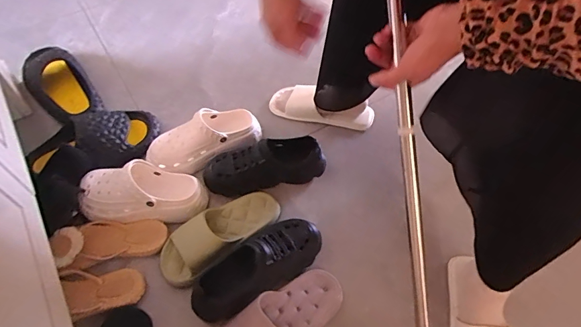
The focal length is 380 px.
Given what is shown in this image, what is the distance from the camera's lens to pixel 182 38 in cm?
117.3

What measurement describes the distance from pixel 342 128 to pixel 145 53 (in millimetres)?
637

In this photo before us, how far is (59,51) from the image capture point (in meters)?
1.01

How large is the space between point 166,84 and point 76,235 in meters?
0.48

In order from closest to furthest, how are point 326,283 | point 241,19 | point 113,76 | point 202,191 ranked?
point 326,283 < point 202,191 < point 113,76 < point 241,19

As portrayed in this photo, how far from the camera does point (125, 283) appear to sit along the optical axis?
0.71 metres

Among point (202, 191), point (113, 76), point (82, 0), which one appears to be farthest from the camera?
point (82, 0)

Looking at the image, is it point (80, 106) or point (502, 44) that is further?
point (80, 106)

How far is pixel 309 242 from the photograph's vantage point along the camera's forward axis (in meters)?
0.72

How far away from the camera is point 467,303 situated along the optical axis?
2.212 ft

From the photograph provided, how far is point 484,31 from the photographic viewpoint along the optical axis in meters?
0.34

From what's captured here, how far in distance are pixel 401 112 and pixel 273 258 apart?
343 millimetres

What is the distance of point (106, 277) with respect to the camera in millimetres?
724

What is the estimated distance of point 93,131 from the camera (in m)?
0.82

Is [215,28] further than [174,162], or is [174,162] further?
[215,28]

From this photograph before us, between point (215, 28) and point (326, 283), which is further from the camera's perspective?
point (215, 28)

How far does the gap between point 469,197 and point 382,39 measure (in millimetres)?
356

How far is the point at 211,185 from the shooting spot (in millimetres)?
802

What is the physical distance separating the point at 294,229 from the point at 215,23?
0.76m

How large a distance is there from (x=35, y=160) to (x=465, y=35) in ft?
2.88

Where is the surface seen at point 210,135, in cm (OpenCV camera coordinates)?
(-17.2, -6.0, 81.8)

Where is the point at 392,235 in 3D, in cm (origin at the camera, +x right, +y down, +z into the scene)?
(21.5, 15.1, 79.8)

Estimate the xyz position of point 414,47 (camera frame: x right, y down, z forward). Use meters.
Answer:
(0.136, -0.128, 0.418)
